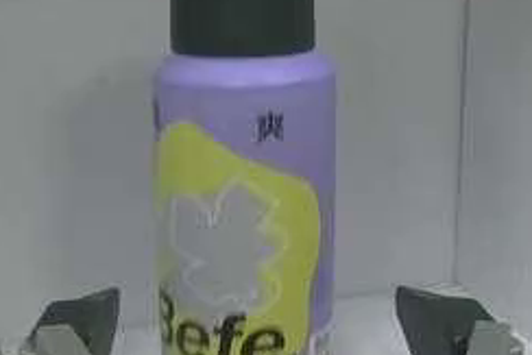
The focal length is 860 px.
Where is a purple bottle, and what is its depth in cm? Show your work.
Pixel: (245, 86)
Endpoints: (158, 162), (334, 162)
Span in the image = 334 - 158 = 176 px
True span ~ 4.2 cm
Distance = focal length * true span / span in the image = 860 * 4.2 / 176 = 20.5 cm
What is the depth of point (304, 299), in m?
0.205
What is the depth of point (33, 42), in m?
0.250
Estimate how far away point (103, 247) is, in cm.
26.7
